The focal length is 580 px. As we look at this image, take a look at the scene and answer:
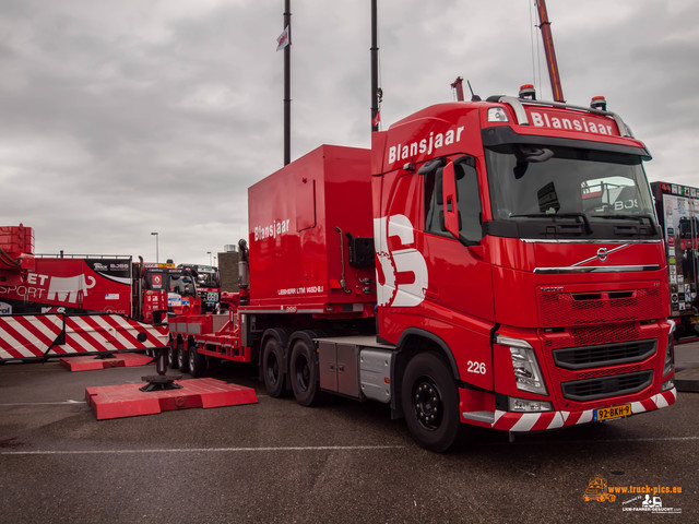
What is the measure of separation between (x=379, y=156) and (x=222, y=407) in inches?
170

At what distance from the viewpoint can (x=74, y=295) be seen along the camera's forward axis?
868 inches

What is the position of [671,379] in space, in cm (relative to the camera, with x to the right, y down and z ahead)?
(299, 109, 535)

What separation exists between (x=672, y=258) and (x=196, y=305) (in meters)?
10.5

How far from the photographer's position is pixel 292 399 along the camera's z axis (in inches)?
357

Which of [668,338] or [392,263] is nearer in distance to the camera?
[668,338]

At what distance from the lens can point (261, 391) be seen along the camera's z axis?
33.1 feet

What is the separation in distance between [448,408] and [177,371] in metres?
10.8

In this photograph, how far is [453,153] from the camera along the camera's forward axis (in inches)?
212

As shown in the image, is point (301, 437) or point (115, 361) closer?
point (301, 437)

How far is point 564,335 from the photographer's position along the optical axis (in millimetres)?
4695

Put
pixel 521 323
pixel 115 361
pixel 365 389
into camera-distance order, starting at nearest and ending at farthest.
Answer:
pixel 521 323, pixel 365 389, pixel 115 361

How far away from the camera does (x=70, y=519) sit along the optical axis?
4.03 m

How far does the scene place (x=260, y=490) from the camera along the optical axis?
4527 millimetres

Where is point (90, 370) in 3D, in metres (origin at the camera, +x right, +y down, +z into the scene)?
(-6.64, 2.78, 14.76)

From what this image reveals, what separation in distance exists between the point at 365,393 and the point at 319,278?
197cm

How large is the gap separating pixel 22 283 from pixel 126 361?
689 centimetres

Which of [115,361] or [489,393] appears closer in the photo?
[489,393]

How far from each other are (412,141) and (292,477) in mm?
3499

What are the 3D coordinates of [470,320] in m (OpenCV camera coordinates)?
(1.06, 0.51, 5.08)

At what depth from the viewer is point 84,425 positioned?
286 inches

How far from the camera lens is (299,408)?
820 cm

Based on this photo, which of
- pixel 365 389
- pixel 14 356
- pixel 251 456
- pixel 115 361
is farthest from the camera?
pixel 115 361
